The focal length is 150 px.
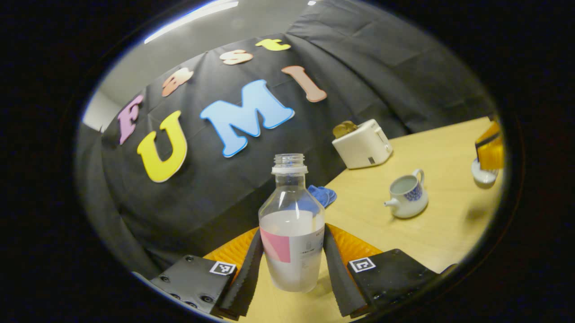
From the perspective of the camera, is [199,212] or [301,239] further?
[199,212]

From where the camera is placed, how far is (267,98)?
629mm

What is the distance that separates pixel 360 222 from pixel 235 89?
786 mm

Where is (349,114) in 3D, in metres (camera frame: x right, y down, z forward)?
(0.362, -0.332, 0.741)

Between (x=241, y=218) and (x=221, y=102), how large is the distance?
611mm

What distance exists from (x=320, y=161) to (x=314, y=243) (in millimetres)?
586

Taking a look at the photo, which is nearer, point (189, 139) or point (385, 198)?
point (385, 198)

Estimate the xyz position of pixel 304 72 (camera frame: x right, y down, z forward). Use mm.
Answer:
(99, -632, 698)

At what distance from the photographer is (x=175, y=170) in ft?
1.670

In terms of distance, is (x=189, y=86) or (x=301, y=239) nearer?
(x=301, y=239)

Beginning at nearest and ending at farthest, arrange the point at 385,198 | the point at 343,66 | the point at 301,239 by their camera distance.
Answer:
the point at 301,239, the point at 385,198, the point at 343,66

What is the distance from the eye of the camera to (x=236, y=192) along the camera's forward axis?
0.567 meters

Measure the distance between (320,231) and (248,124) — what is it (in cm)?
59.1

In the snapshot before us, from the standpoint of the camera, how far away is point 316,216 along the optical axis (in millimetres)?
110

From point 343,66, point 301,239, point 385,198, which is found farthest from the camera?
point 343,66

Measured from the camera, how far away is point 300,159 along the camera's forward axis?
0.121 meters

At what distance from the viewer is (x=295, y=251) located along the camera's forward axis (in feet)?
0.319

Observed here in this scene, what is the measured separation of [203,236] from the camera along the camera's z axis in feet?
1.676

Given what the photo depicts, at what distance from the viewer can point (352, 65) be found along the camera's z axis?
1.919 feet

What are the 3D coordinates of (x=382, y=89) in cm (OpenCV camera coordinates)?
(49.8, -44.9, 53.4)

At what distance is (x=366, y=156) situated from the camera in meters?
0.501

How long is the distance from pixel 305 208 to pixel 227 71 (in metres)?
0.872

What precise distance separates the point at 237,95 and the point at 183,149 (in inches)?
15.18
